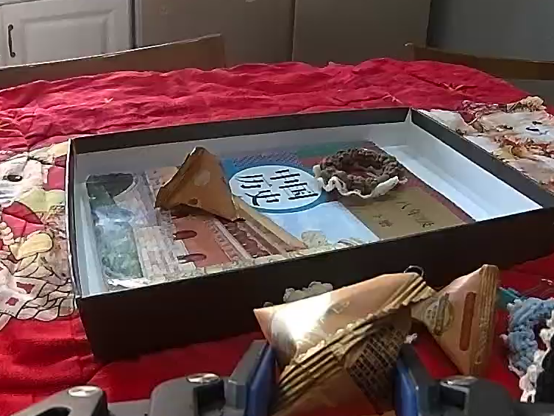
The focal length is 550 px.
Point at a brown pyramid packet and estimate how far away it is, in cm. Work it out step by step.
Pixel: (457, 314)
Edges: (450, 283), (491, 350)
Apparent size = sqrt((491 - 450)^2 + (350 - 283)^2) = 79 px
Real size ≈ 4.2 cm
Depth = focal length * real size / apparent size = 550 * 4.2 / 79 = 29.2 cm
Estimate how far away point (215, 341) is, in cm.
27.9
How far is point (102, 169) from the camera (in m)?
0.414
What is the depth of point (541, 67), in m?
1.045
